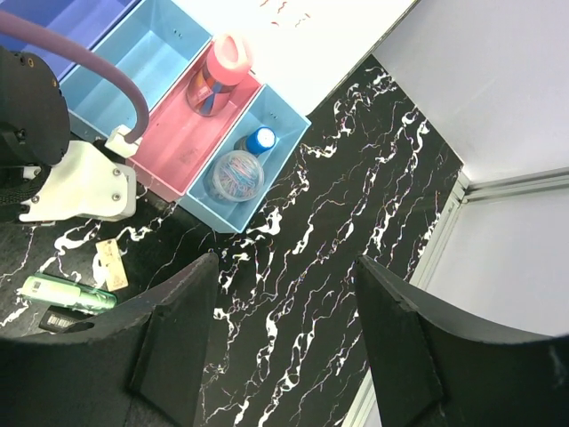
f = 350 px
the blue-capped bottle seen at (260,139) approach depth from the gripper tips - 24.8cm.
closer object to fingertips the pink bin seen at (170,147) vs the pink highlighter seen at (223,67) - The pink highlighter.
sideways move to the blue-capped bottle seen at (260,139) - Left by 3.0cm.
